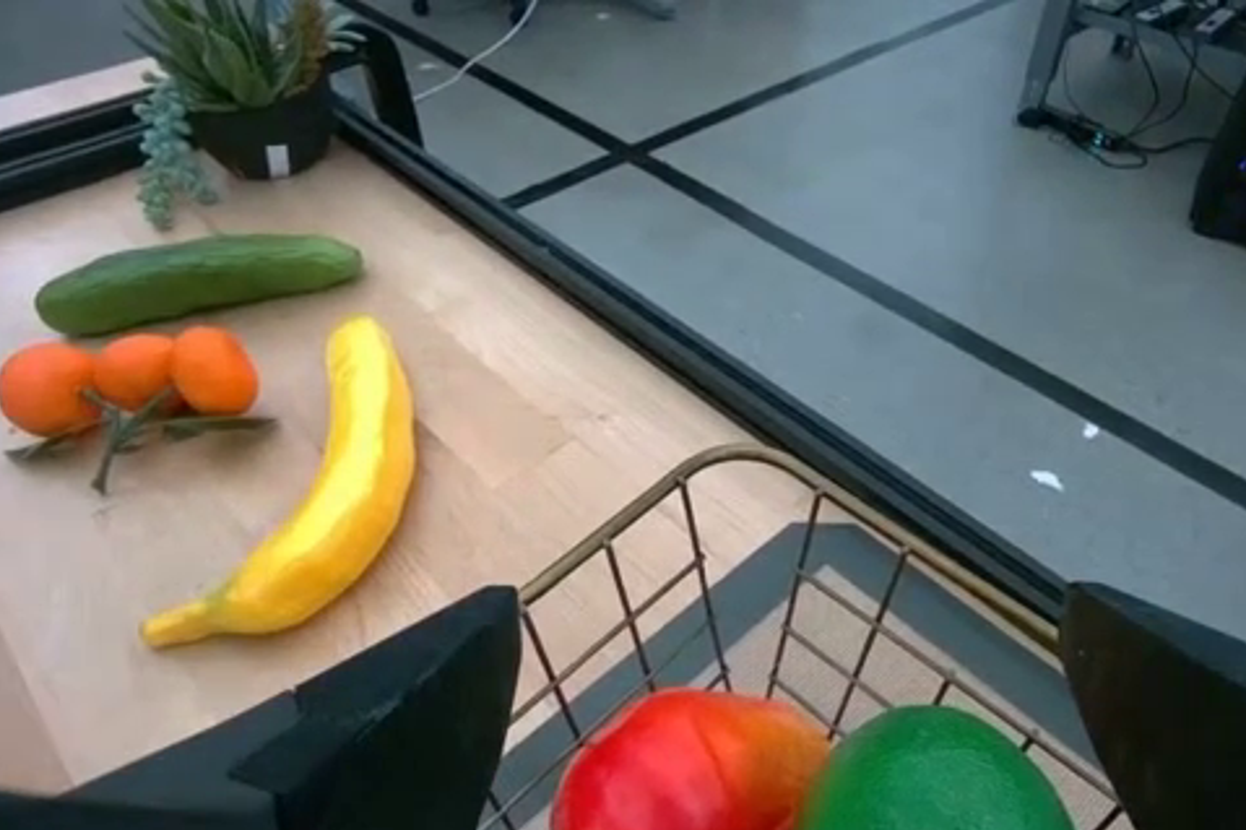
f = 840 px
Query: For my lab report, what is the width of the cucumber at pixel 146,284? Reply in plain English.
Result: Something like 3.6 cm.
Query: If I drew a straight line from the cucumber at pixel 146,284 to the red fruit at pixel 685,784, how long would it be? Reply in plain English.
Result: Somewhere around 42.2 cm.
